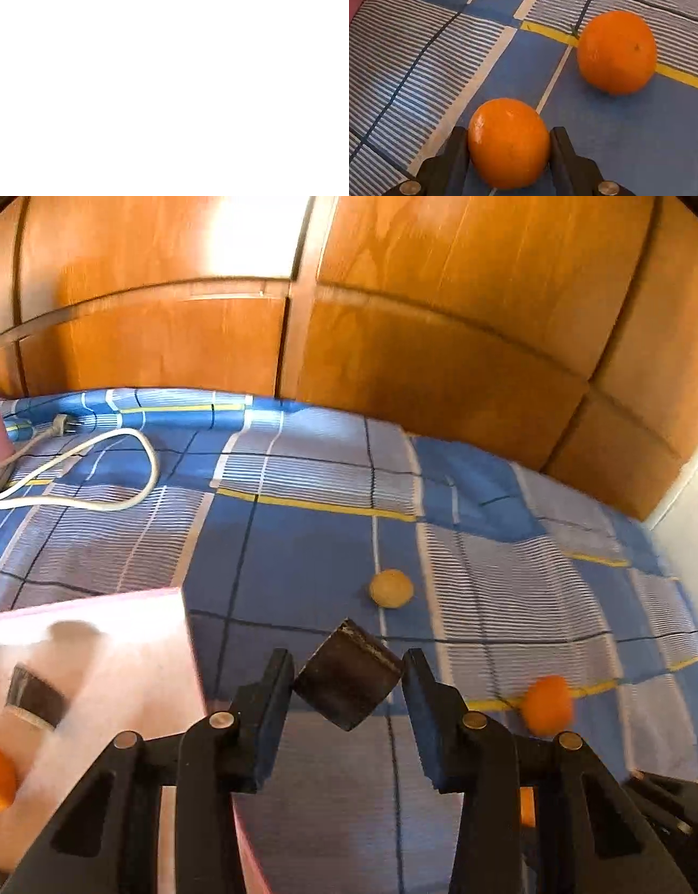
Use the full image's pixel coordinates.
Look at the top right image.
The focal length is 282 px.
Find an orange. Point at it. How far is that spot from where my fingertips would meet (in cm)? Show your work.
Where the fingertips would meet: pixel (511, 137), depth: about 12.9 cm
Orange: pixel (509, 143), depth: about 10.3 cm
Forward = object depth - fingertip depth = 10.3 - 12.9 = -2.6 cm
Right of the fingertips: about -0.1 cm
Down from the fingertips: about -0.5 cm
Total distance = sqrt(forward^2 + right^2 + down^2) = sqrt((-2.6)^2 + (-0.1)^2 + (-0.5)^2) = 2.6 cm
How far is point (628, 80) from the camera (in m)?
0.119
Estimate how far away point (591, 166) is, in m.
0.090
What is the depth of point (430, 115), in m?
0.145
